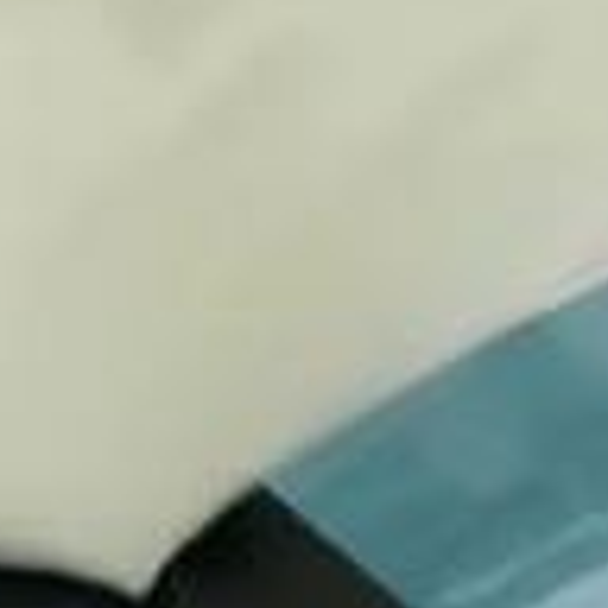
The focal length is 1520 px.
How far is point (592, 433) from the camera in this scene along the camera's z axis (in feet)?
1.088

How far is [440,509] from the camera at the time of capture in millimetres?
312

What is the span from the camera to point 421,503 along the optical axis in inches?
12.09

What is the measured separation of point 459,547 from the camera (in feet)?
1.067

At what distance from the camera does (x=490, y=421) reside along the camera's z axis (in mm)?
305
